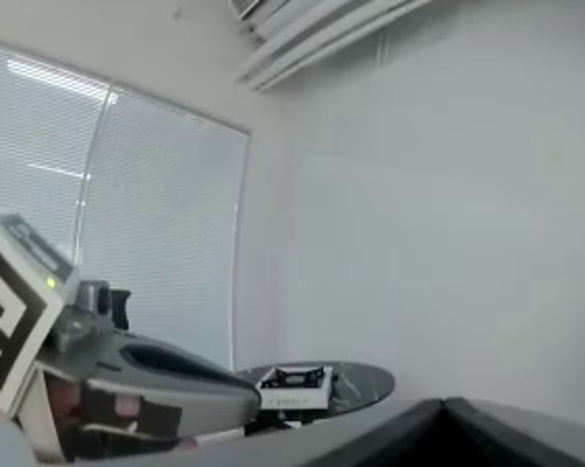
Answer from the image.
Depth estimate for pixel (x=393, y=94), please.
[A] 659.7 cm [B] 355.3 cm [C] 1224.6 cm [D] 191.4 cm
D
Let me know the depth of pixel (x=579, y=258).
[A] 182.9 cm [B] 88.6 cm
B
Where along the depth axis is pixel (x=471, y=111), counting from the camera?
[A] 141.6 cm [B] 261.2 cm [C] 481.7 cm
A
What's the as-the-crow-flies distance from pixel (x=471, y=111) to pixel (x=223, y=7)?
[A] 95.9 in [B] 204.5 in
A
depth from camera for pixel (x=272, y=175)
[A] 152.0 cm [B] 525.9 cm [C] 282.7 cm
C
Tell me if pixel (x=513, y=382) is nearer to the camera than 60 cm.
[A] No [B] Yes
A
